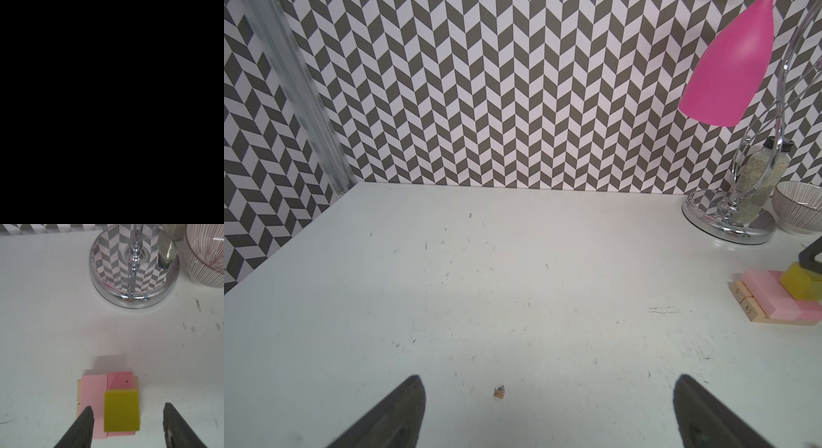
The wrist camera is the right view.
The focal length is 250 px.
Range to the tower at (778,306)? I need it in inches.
Roughly 10 in from the viewpoint.

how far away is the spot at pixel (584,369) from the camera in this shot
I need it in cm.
Approximately 23 cm.

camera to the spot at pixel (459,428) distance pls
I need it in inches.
The camera is 8 in from the spot at pixel (459,428).

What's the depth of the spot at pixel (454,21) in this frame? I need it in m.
The spot at pixel (454,21) sits about 0.42 m away.

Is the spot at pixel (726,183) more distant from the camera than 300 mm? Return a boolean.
True

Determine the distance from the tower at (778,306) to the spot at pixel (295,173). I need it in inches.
Close to 29 in.

